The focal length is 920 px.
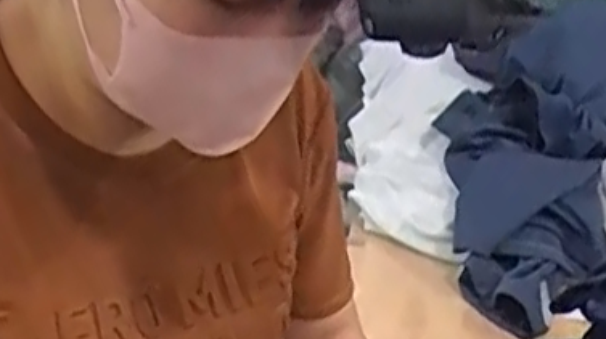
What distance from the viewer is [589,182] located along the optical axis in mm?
1201

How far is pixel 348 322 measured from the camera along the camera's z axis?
72.2 centimetres

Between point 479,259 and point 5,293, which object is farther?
point 479,259

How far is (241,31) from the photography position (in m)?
0.438

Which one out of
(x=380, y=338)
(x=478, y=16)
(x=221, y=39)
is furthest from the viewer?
(x=380, y=338)

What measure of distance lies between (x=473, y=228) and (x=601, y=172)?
0.233 m

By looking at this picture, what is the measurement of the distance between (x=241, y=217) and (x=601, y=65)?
826 mm

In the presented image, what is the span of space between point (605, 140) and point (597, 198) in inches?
3.56

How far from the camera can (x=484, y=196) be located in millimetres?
1132

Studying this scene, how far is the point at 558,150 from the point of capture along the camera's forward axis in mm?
1223

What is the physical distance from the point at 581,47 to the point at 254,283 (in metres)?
0.826

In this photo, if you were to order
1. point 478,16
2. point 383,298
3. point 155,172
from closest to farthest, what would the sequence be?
point 478,16, point 155,172, point 383,298

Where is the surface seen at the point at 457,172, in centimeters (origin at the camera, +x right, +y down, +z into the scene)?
(19.8, 0.4, 118.4)

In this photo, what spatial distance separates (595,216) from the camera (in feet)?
3.832

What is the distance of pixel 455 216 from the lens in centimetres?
113.8

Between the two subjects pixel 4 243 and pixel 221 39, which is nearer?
pixel 221 39

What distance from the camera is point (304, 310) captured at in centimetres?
70.2

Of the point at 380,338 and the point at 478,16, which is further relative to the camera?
the point at 380,338

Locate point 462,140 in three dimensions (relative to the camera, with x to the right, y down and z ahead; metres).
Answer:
(0.211, -0.039, 1.220)

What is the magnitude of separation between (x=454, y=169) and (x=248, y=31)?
78.8cm

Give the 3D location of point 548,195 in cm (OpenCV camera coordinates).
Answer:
(30.6, 3.2, 115.0)

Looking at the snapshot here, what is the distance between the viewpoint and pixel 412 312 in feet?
3.448

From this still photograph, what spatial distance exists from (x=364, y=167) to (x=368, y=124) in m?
0.165
